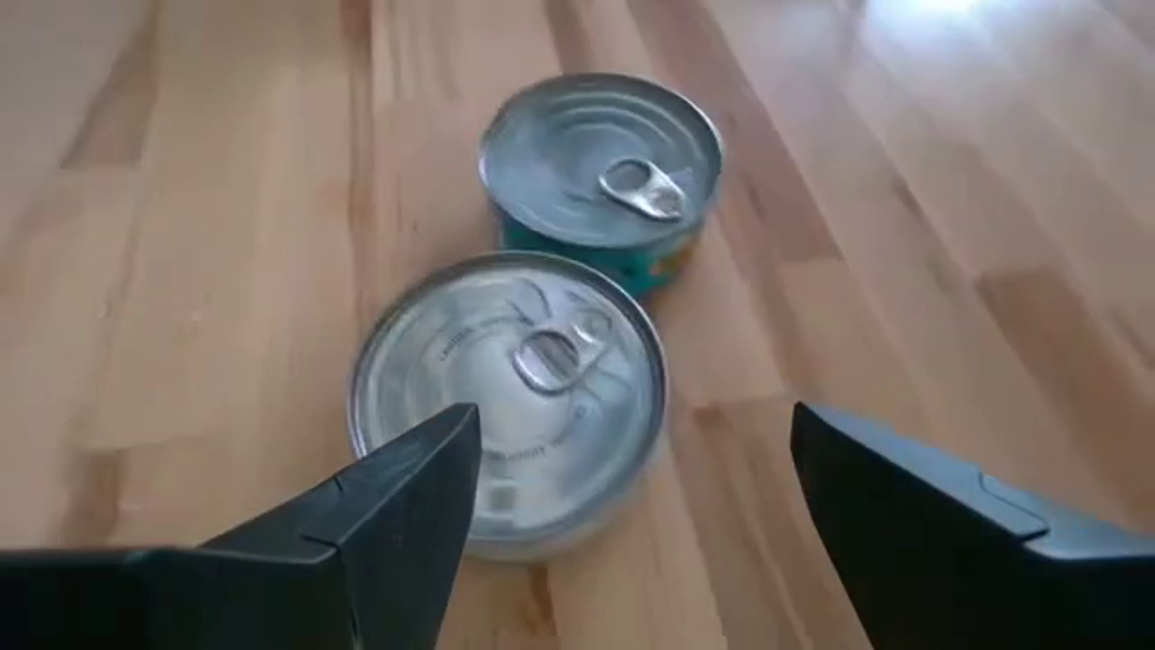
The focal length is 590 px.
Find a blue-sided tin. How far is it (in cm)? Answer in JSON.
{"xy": [600, 165], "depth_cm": 20.2}
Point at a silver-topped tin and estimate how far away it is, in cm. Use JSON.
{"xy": [518, 336], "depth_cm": 16.1}
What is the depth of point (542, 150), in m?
0.204
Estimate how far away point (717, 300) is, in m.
0.214
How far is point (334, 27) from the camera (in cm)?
28.9
